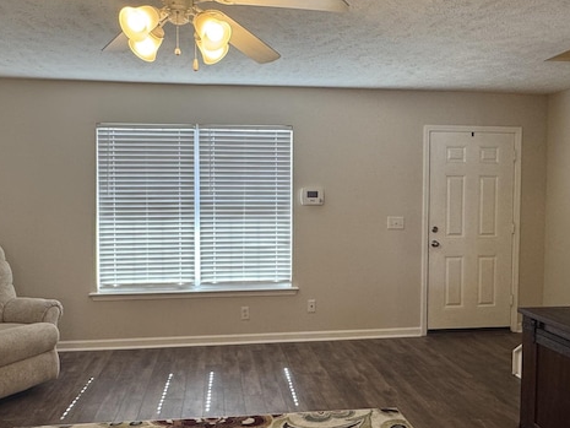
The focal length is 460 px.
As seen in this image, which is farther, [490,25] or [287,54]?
[287,54]

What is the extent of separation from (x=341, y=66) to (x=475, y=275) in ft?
8.50

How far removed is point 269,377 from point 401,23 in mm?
2685

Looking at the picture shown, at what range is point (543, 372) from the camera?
100 inches

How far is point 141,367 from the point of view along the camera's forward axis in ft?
12.6

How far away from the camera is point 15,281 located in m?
4.17

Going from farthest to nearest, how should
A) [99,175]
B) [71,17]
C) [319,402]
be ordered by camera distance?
[99,175] → [319,402] → [71,17]

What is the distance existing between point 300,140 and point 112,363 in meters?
2.62

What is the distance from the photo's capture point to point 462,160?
4722 mm

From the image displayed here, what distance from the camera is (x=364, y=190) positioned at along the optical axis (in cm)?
461

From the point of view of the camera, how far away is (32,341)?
3.19m

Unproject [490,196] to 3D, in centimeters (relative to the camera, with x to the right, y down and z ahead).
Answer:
(211, -18, 478)

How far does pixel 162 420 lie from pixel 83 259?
1.91 m

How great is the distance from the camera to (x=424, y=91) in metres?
4.62

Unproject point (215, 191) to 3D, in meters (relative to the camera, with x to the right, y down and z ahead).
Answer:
(-0.67, -0.21, 4.42)

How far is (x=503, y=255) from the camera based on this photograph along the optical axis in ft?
15.8

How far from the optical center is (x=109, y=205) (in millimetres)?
4285

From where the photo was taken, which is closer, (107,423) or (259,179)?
(107,423)

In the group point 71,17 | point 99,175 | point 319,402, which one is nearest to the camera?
point 71,17

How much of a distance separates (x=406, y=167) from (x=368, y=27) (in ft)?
6.79

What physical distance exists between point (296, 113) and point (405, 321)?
7.73 feet

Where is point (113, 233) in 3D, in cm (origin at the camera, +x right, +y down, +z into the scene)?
(-160, 18, 430)

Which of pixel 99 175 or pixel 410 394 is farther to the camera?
pixel 99 175
